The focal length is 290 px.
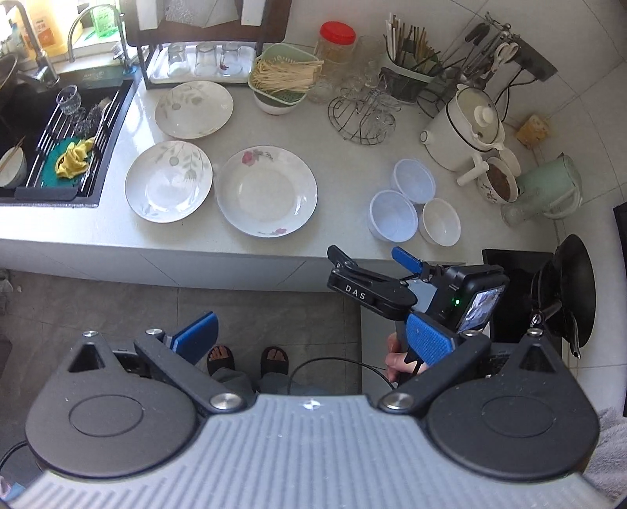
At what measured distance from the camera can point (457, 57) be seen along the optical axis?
66.0cm

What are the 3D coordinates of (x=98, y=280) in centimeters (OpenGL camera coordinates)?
(-106.4, -17.0, -116.8)

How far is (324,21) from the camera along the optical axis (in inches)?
23.88

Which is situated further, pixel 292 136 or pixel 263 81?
pixel 292 136

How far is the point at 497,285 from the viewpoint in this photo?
236 mm

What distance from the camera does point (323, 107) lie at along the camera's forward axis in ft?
2.303

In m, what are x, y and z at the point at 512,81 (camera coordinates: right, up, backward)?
(0.693, 0.573, -0.723)

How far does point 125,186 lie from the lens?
48.4 centimetres

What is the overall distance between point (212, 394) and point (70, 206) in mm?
657

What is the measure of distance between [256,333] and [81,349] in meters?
1.332

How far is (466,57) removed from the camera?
0.637 meters

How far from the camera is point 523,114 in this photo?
877mm

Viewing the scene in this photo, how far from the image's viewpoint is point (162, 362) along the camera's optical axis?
0.072m

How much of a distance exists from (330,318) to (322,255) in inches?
35.99

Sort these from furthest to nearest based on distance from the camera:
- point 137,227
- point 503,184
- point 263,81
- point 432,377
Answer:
1. point 503,184
2. point 263,81
3. point 137,227
4. point 432,377

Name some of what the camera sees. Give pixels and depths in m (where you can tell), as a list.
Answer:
- rose-patterned plate (267, 191): 0.592 m
- small white bowl (439, 222): 0.691 m
- black pan (571, 289)
- grey counter (344, 172): 0.662 m
- black sink (51, 136)
- leaf-patterned plate (168, 181): 0.546 m

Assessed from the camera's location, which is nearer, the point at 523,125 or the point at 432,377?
the point at 432,377

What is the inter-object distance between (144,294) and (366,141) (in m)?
1.181
